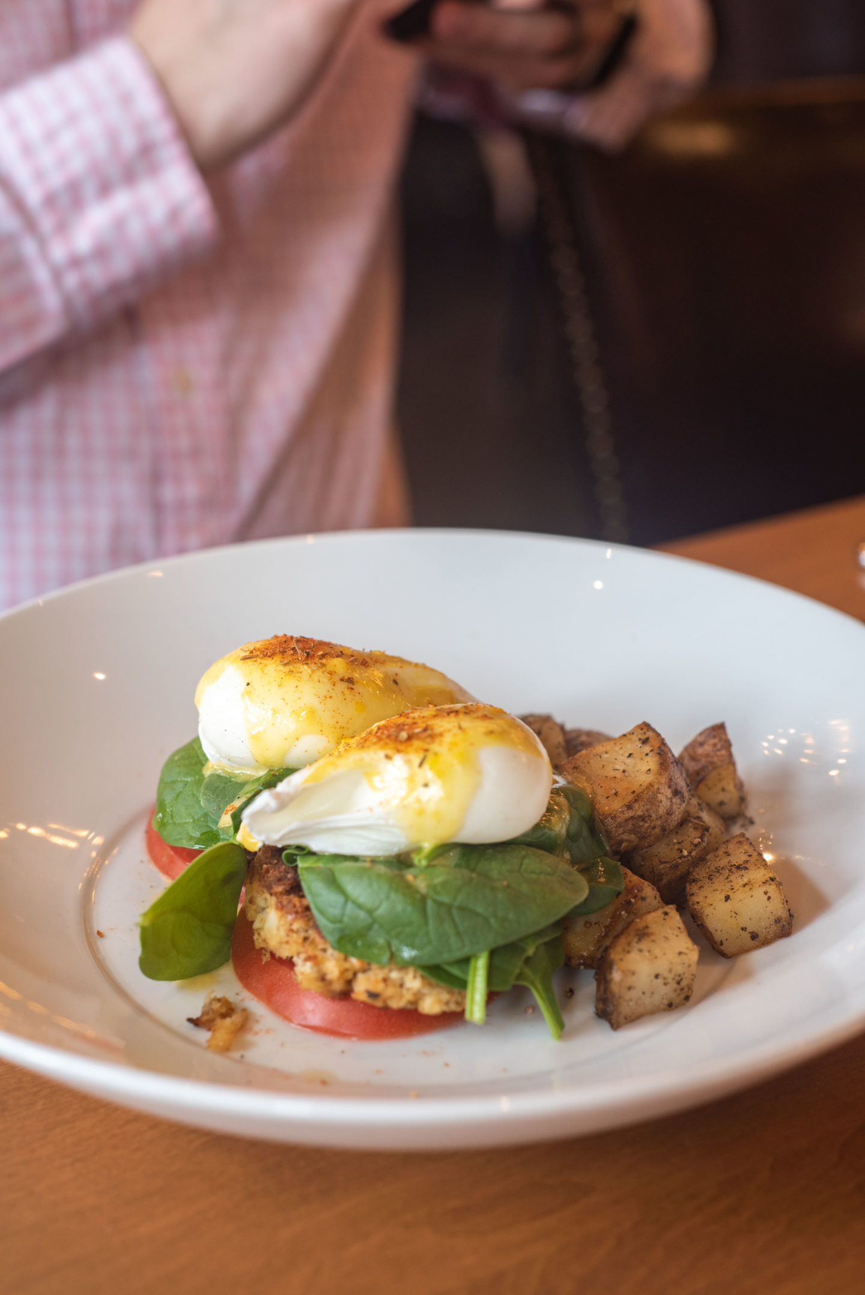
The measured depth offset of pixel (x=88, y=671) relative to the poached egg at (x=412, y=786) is 0.144 metres.
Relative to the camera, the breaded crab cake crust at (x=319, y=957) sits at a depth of 0.392 metres.
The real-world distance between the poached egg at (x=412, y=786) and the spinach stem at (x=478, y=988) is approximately 0.050 metres.
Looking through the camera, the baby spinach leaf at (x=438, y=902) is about 0.378 metres away.
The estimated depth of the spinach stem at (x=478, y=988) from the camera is 0.374 metres.
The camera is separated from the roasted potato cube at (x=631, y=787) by 0.426 metres.
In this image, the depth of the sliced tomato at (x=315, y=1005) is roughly 0.391 metres.
